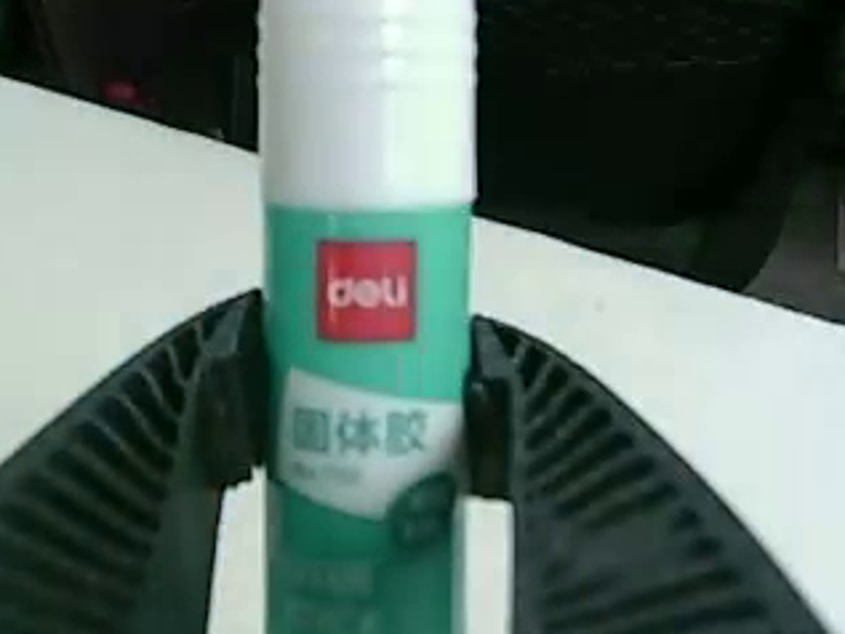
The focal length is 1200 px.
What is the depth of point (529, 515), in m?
0.100
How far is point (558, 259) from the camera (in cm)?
52.8
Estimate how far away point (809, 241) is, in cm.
164.5
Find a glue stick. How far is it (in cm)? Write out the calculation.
Location: (366, 46)
Endpoints: (273, 372), (465, 372)
Size in the image = 465 − 273 = 192 px
Real size ≈ 2.1 cm
Distance from the camera = focal length × real size ÷ size in the image = 1200 × 2.1 ÷ 192 = 13.1 cm
